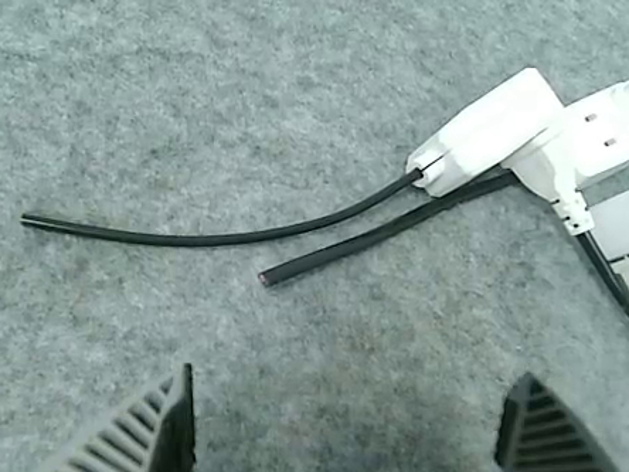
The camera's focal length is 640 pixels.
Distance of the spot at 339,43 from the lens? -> The depth is 260 millimeters.
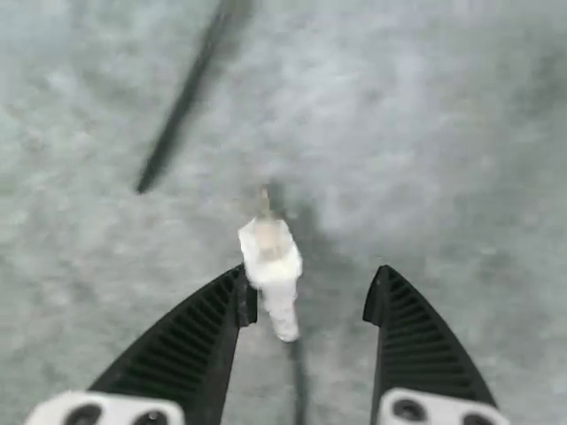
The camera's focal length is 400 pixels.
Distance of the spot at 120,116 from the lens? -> The depth is 106 millimeters.
